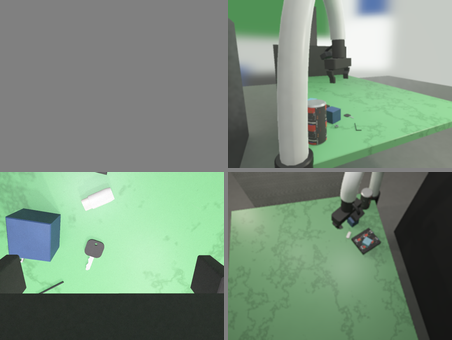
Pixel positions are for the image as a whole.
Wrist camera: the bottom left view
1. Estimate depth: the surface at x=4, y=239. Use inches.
10.0
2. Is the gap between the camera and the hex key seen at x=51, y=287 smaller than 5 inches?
No.
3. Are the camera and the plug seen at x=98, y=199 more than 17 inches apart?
No.
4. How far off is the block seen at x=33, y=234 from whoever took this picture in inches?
7.9
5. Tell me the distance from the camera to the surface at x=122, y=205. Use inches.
9.4
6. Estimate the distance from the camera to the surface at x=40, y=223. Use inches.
7.7
